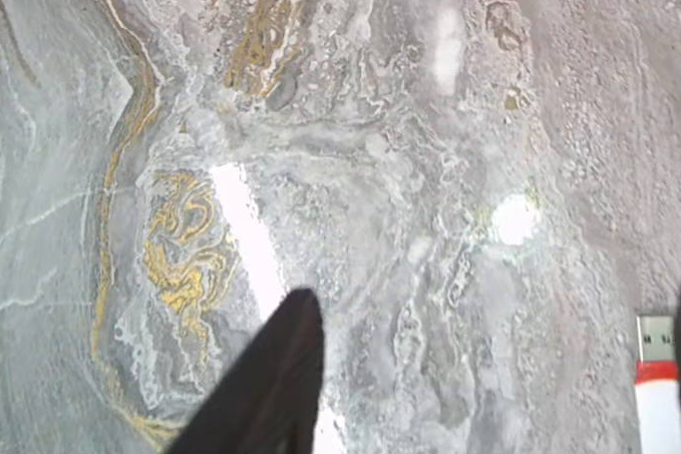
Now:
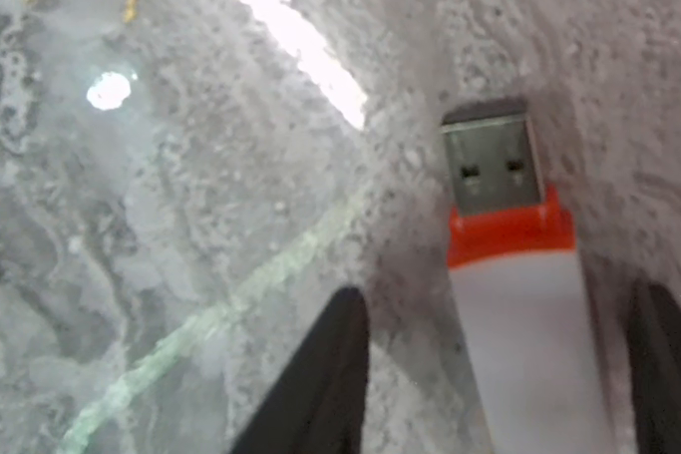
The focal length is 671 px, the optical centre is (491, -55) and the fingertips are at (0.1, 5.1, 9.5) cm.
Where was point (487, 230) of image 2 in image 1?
[652, 368]
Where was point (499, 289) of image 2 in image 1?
[655, 400]
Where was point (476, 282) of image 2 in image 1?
[646, 393]
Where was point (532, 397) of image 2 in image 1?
out of view
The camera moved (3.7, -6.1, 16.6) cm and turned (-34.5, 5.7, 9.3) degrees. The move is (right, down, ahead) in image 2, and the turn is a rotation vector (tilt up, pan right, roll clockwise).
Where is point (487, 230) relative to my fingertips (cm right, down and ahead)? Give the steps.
Same point in image 1: (652, 368)
Lens distortion: small, but non-square pixels can throw off triangulation
Estimated depth ~ 8.8 cm
Right of the camera ~ -0.1 cm
Down from the camera ~ 3.5 cm
From the fingertips = (right, down, depth) - fingertips = (-0.1, 3.5, 8.8) - (0.1, 5.1, 9.5) = (-0.2, -1.6, -0.7) cm
Would closing now pinch that exact spot? maybe
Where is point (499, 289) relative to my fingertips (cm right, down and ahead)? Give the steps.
Same point in image 1: (655, 400)
Lens distortion: small, but non-square pixels can throw off triangulation
Estimated depth ~ 8.8 cm
Right of the camera ~ 0.1 cm
Down from the camera ~ 4.2 cm
From the fingertips = (right, down, depth) - fingertips = (0.1, 4.2, 8.8) - (0.1, 5.1, 9.5) = (0.0, -0.9, -0.7) cm
Would closing now pinch that exact spot? maybe
